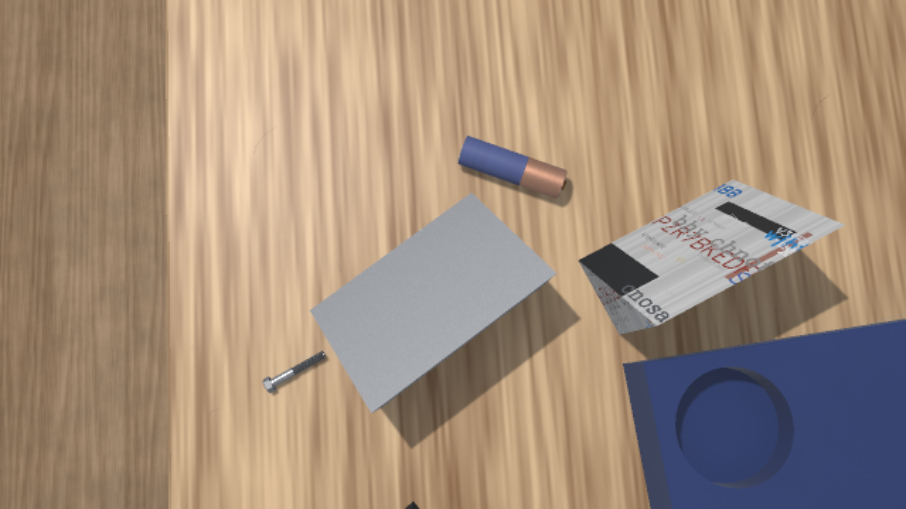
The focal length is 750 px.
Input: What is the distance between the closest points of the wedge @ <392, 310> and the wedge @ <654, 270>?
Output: 20 millimeters
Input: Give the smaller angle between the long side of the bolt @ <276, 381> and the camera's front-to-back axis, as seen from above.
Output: 57 degrees
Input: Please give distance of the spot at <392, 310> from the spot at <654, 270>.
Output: 115 millimeters
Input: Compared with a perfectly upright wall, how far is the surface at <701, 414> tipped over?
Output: 90 degrees
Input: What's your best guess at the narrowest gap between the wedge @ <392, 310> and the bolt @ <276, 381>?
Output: 6 millimeters
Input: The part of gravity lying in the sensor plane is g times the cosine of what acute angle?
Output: 81 degrees
